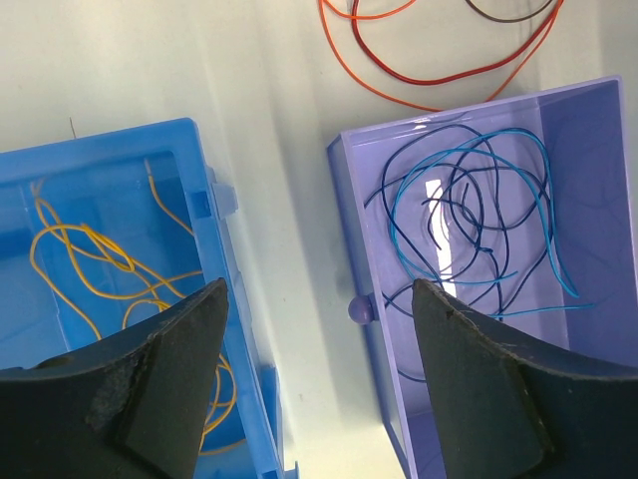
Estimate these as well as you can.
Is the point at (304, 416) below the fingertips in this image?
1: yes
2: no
1: yes

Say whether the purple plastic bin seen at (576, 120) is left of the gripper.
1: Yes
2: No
2: No

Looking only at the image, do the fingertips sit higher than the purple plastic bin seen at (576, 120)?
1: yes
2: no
2: no

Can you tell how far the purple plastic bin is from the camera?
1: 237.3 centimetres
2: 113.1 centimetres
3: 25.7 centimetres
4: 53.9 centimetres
3: 25.7 centimetres

